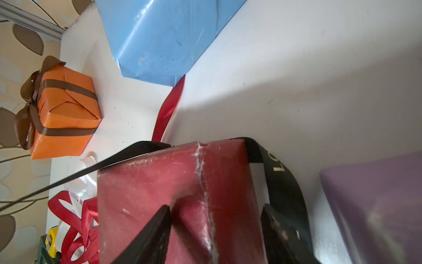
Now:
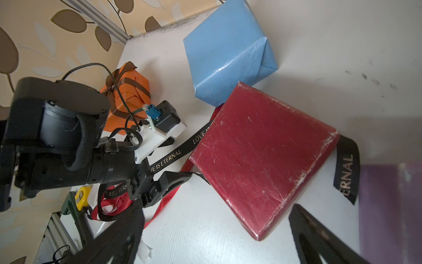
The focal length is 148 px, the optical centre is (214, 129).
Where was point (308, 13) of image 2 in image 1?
out of view
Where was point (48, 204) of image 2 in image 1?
[25, 254]
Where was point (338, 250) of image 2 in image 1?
on the gripper
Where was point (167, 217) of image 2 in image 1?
hidden
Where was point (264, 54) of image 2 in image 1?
out of view
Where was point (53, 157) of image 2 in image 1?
moved
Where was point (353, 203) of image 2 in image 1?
out of view
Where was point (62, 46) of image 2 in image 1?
out of view
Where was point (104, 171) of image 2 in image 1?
moved
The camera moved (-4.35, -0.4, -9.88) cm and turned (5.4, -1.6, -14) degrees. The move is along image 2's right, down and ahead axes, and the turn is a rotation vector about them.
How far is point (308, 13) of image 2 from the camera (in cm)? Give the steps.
Same point in image 1: out of view, so can't triangulate
Estimated depth ≈ 27.0 cm
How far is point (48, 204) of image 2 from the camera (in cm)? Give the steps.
Same point in image 1: (25, 254)
Lens distortion: small, but non-square pixels can throw off triangulation
Estimated depth ≈ 58.0 cm
